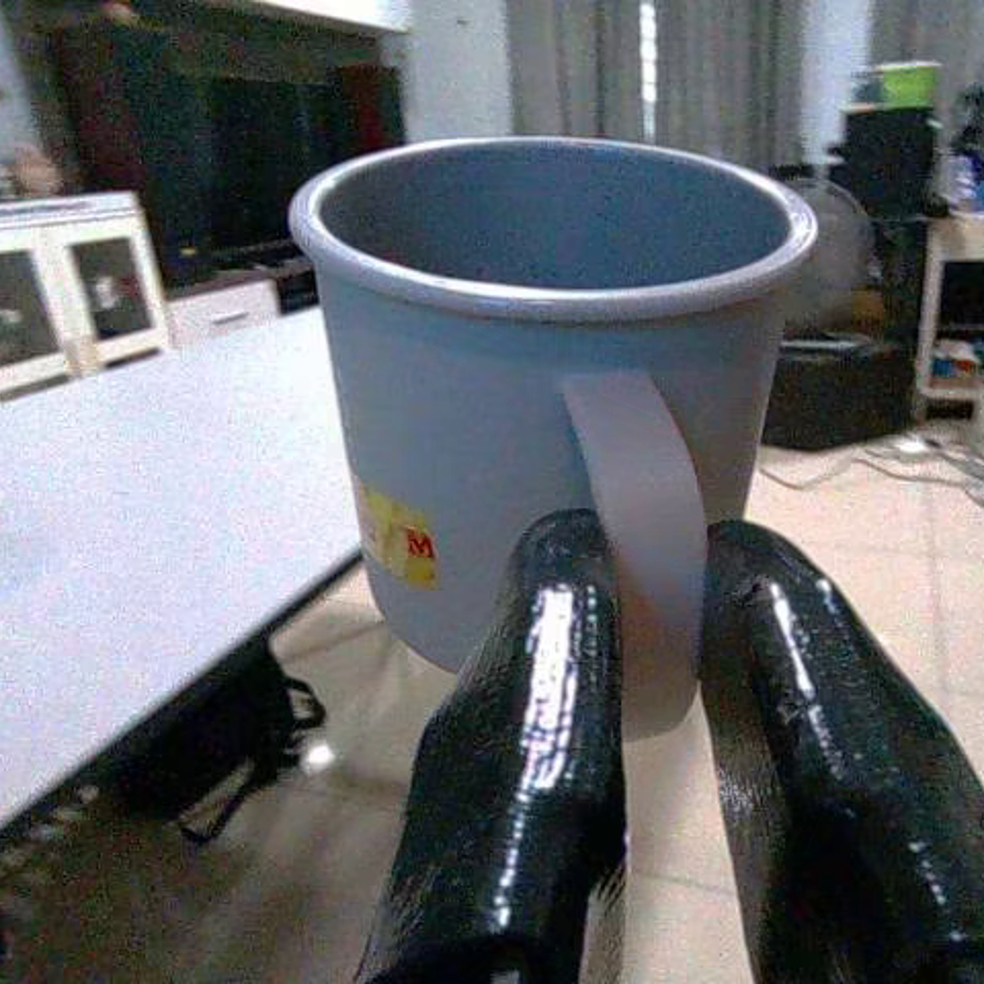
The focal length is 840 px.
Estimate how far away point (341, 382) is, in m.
0.131
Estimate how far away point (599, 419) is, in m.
0.097
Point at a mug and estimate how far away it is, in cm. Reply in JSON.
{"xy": [554, 308], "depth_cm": 9.9}
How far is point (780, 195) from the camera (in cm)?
13.5
